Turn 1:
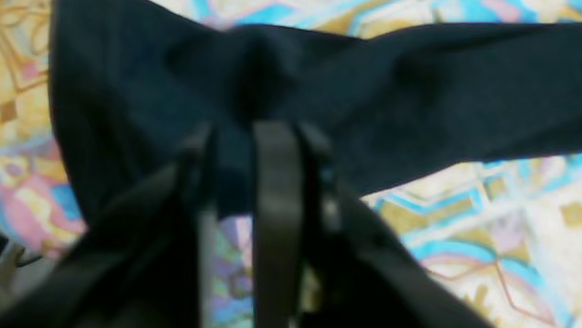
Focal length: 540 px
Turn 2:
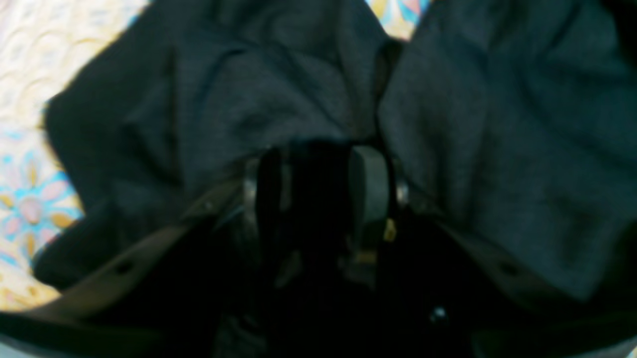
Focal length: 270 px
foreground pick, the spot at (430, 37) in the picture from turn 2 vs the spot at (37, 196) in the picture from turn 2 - the spot at (430, 37) in the picture from turn 2
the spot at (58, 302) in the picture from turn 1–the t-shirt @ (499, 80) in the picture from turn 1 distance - 16.7 centimetres
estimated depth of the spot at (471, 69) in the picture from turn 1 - 19.2 centimetres
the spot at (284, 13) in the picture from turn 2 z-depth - 13.3 centimetres
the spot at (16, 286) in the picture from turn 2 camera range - 15.5 centimetres
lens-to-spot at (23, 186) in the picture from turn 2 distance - 15.3 centimetres
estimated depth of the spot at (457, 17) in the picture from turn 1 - 19.6 centimetres
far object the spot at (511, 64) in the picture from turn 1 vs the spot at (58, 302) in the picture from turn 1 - the spot at (511, 64) in the picture from turn 1
